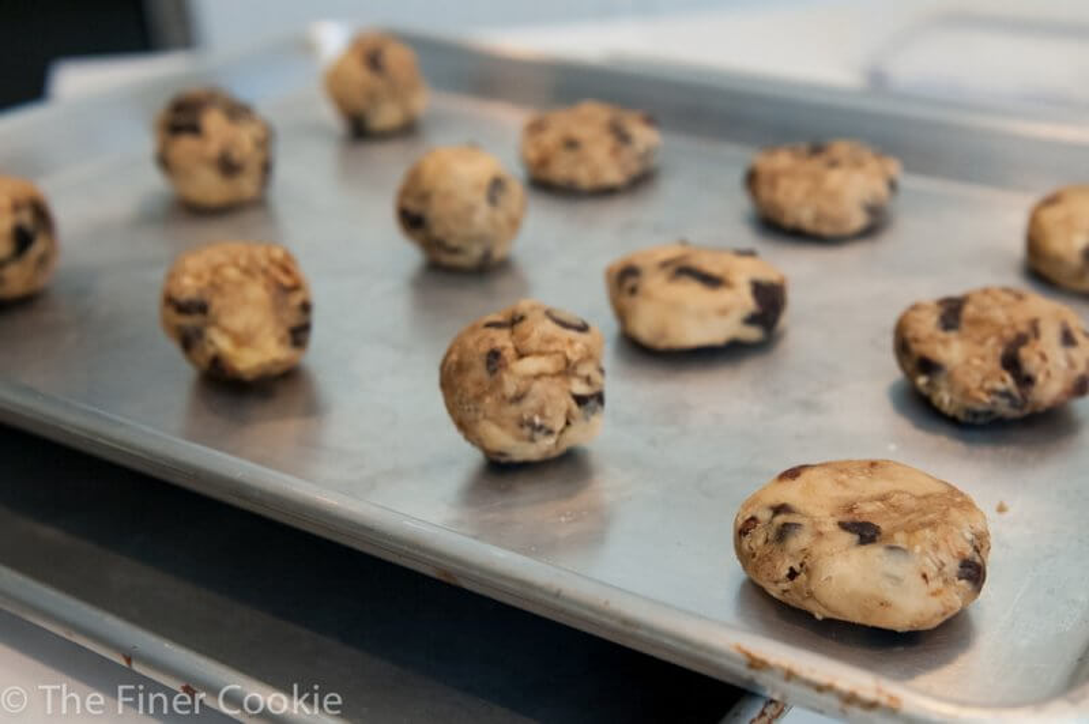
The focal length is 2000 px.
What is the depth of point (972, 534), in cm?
42.9
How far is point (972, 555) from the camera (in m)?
0.424
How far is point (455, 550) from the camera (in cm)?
43.0
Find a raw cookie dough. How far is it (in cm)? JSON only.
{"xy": [865, 542], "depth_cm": 42.5}
